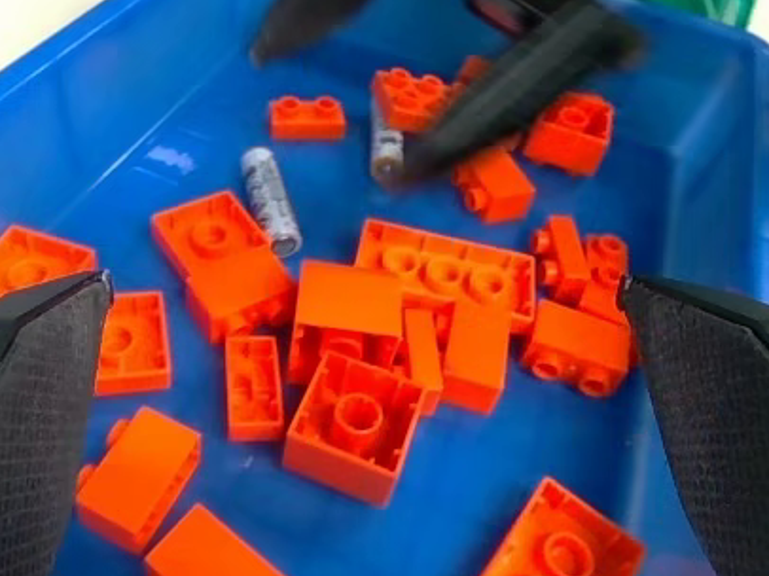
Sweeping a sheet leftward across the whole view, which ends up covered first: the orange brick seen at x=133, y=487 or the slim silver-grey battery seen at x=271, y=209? The slim silver-grey battery.
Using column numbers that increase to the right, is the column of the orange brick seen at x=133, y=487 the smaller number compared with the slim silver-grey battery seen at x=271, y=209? Yes.
